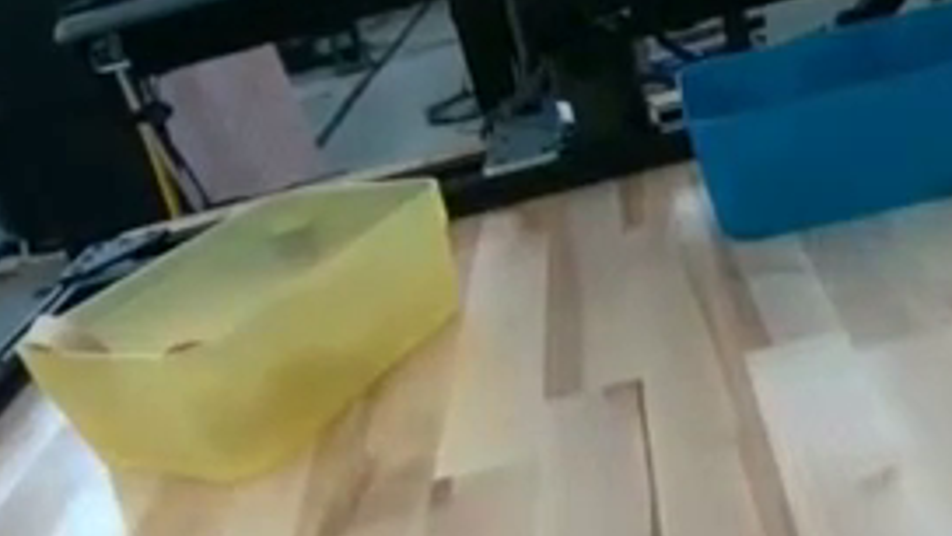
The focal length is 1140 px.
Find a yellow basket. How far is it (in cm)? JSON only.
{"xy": [211, 362], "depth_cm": 46.7}
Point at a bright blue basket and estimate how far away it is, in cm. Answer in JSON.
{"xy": [862, 120], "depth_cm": 55.2}
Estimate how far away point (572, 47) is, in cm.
69.6
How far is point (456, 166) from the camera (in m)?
0.772
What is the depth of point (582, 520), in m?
0.399
